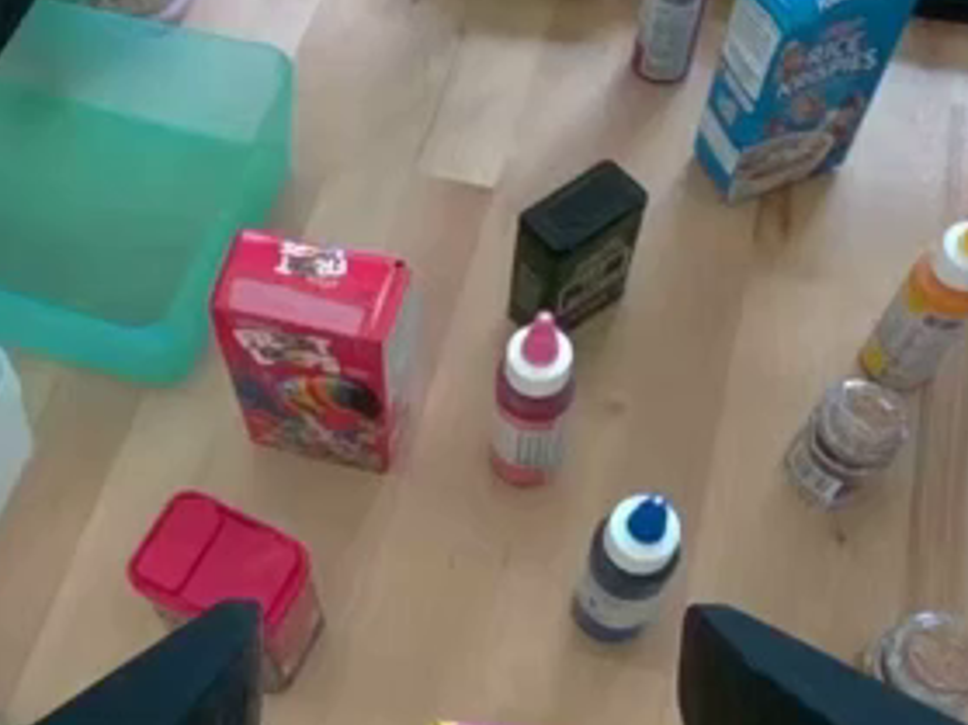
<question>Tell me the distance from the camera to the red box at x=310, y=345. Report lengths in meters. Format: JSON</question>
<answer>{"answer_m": 0.460}</answer>
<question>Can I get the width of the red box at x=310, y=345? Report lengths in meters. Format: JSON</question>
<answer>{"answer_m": 0.081}</answer>
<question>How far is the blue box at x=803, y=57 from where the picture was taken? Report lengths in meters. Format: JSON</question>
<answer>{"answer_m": 0.525}</answer>
